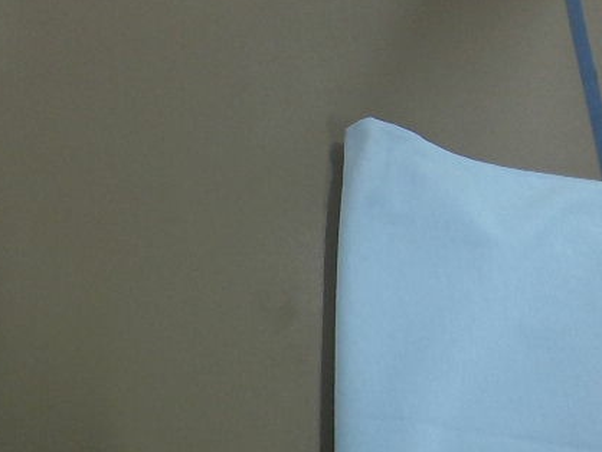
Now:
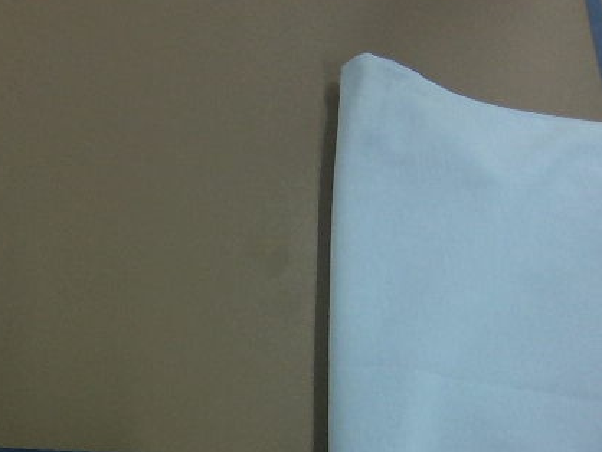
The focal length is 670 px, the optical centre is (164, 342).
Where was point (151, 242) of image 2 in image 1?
[165, 299]
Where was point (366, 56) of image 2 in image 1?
[369, 121]
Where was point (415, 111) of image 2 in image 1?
[416, 172]
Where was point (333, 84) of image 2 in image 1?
[337, 144]
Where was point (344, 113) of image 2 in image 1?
[349, 174]
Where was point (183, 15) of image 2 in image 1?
[195, 78]
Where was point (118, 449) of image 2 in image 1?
out of view
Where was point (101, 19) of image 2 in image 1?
[117, 83]
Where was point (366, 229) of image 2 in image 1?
[370, 286]
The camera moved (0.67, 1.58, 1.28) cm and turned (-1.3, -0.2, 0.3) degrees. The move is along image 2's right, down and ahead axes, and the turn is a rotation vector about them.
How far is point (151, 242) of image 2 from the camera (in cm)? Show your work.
Match in image 1: (165, 299)
Lens distortion: small
Without the rotation = (165, 299) rotated by (1.3, 0.2, -0.3) degrees = (167, 284)
Disparity in y = 284 - 242 = 42 px
Pixels from centre = 284 - 342 = -58 px
Depth = (focal length * move down - pixels from centre * move ahead) / disparity = (670 * 1.58 - (-58) * 1.28) / 42 = (1058.6 - (-74.24)) / 42 = 1132.84 / 42 = 27.0 cm
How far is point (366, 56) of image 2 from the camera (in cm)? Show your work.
Match in image 1: (369, 121)
Lens distortion: small
Without the rotation = (369, 121) rotated by (1.3, 0.2, -0.3) degrees = (372, 103)
Disparity in y = 103 - 56 = 47 px
Pixels from centre = 103 - 342 = -239 px
Depth = (focal length * move down - pixels from centre * move ahead) / disparity = (670 * 1.58 - (-239) * 1.28) / 47 = (1058.6 - (-305.92)) / 47 = 1364.52 / 47 = 29.0 cm
